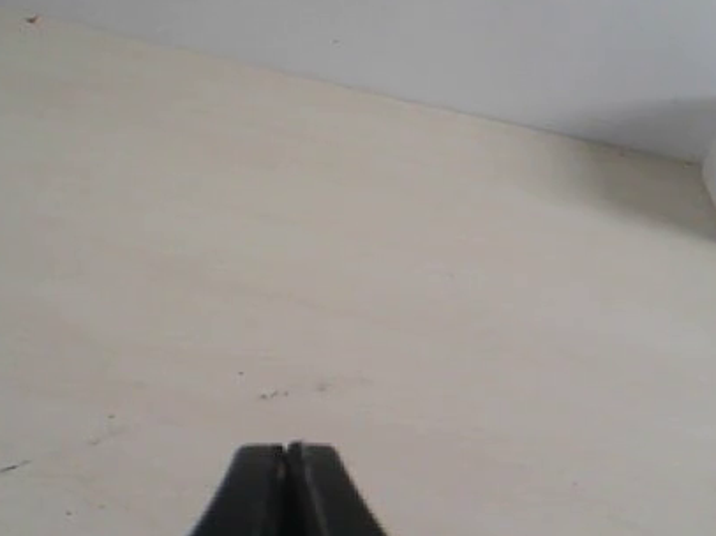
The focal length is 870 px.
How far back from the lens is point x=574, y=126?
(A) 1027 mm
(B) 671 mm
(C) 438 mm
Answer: (B) 671 mm
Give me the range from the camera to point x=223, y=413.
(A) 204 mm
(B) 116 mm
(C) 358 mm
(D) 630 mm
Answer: (C) 358 mm
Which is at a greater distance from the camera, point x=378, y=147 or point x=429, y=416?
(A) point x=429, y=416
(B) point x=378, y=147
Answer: (B) point x=378, y=147
